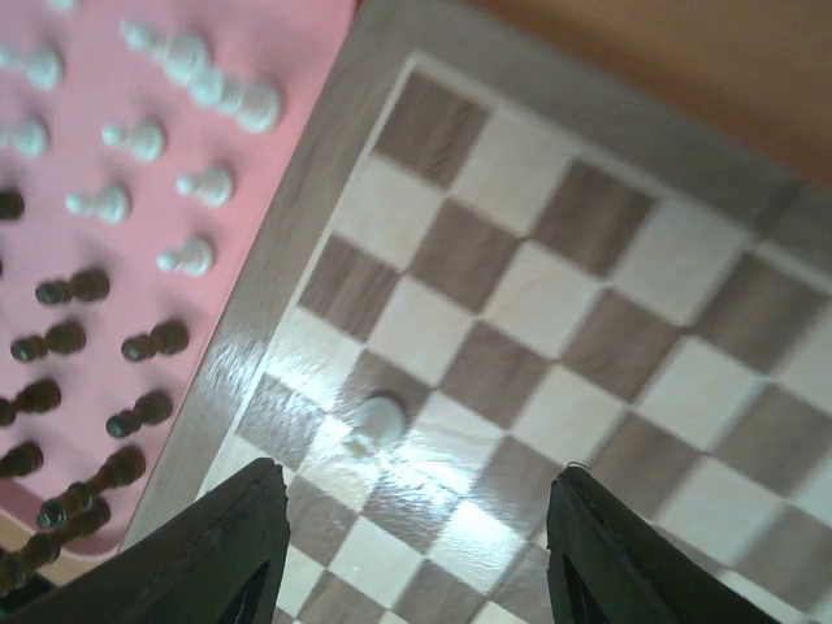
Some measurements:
How much distance separates the camera from the white pawn at <191, 259> in centimetres? Roughly is fine. Say it as you would aloud.
Twenty-one centimetres
